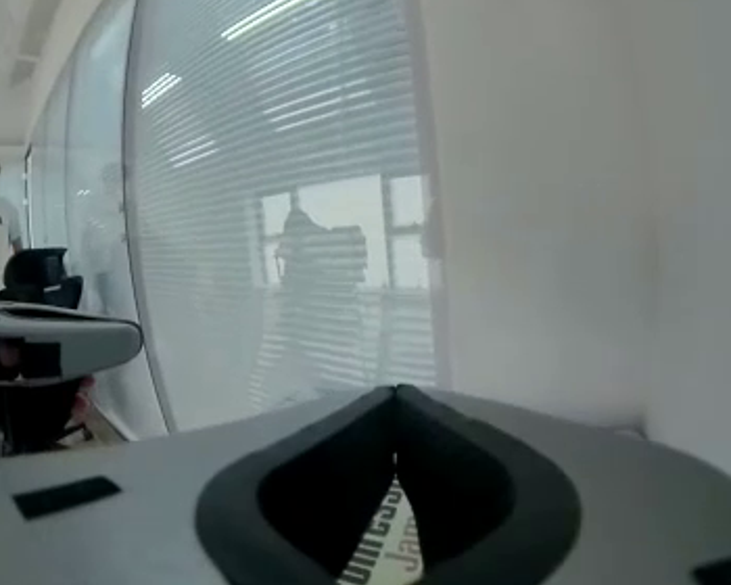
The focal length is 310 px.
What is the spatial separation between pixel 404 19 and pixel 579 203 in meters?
0.375

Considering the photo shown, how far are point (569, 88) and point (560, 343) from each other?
0.326m

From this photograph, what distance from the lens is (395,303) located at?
0.496m

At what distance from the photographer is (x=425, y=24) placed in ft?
1.139

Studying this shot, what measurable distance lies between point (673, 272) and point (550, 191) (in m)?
0.184

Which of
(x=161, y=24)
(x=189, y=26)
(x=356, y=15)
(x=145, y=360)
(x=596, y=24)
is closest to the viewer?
(x=596, y=24)

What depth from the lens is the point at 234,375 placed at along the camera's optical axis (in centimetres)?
77.3

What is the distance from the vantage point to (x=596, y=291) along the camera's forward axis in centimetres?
33.2

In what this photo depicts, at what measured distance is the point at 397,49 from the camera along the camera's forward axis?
38.5 centimetres

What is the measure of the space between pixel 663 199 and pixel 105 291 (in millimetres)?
1777

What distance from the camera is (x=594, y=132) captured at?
0.937ft

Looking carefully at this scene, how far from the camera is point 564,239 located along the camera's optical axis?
33.7 cm

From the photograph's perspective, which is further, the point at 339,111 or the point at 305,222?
the point at 305,222

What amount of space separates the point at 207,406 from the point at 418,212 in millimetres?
851

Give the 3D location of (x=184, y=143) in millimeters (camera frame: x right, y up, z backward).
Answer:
(-471, 363, -695)

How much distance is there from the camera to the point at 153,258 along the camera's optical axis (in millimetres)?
887

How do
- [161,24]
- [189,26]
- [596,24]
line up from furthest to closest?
[161,24], [189,26], [596,24]

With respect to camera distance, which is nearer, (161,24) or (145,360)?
(161,24)

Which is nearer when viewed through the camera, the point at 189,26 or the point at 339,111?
the point at 339,111

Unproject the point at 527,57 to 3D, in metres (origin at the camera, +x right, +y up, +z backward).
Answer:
(0.203, 0.291, -0.296)

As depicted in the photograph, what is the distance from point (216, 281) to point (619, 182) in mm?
796

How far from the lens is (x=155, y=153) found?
78.3 cm

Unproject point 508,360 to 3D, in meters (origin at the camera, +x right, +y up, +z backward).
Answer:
(0.194, -0.098, -0.410)
